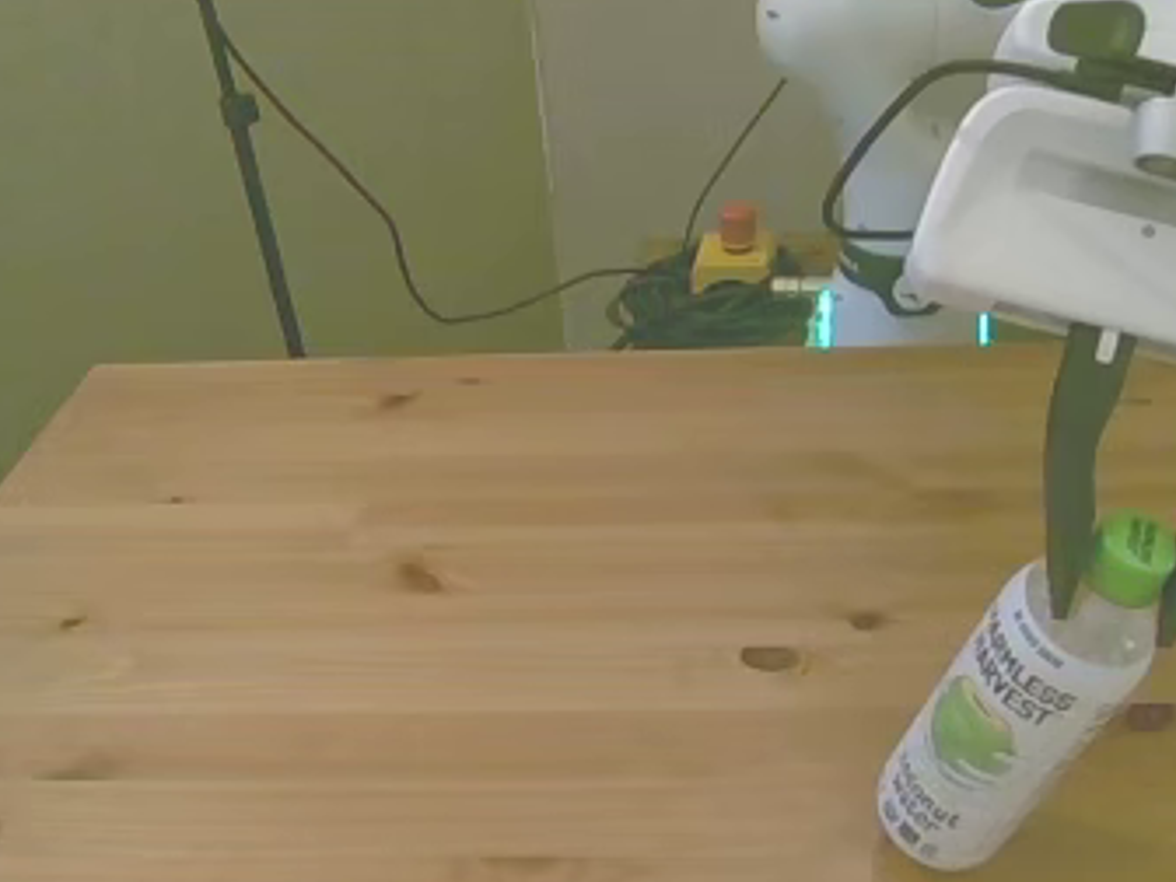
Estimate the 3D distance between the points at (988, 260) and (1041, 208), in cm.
2.6
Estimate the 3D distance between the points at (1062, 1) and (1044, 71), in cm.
8.4
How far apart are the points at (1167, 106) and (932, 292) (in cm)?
10.1
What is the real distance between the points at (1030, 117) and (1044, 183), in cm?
2.3
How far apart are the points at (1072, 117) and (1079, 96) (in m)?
0.008
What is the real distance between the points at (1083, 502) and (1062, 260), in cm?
8.4
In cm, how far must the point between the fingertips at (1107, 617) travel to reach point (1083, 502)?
4.2
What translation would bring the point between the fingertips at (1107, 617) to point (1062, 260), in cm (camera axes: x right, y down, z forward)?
-1.7, -12.4, -0.5
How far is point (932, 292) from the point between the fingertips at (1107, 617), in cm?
13.1
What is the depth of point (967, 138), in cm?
47.4
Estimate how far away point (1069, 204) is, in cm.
47.5
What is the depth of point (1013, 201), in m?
0.476
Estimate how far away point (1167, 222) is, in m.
0.473
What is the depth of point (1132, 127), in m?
0.466
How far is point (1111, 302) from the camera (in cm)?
47.1
